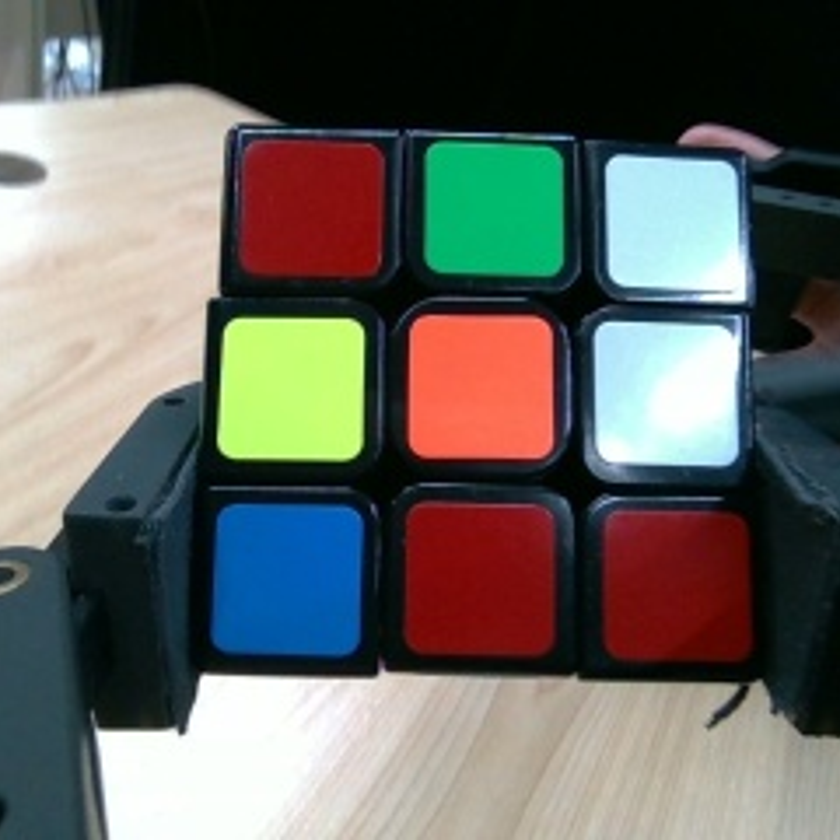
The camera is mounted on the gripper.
Operator: Could you tell me the width of the black-framed plastic puzzle cube at (484,397)? Roughly is fine.
Robot: Around 6 cm across.
Operator: what is distance of the black-framed plastic puzzle cube at (484,397) to the camera
Roughly is fine.
Robot: Somewhere near 8 cm.
